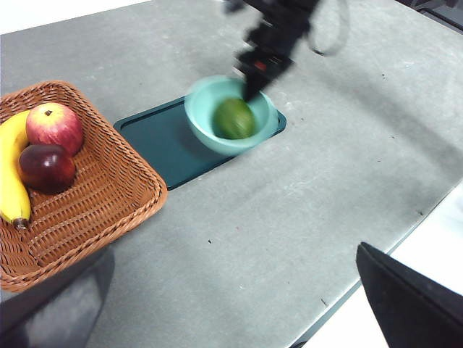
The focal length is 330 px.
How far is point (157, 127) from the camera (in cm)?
54.8
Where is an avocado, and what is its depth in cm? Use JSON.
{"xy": [235, 119], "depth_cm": 50.4}
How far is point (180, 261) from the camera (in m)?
0.41
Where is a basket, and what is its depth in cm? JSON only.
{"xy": [80, 210], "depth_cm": 42.9}
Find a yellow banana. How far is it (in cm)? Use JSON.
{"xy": [11, 182], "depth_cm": 40.0}
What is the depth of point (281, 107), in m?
0.62
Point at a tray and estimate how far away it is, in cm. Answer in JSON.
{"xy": [170, 145], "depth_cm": 52.5}
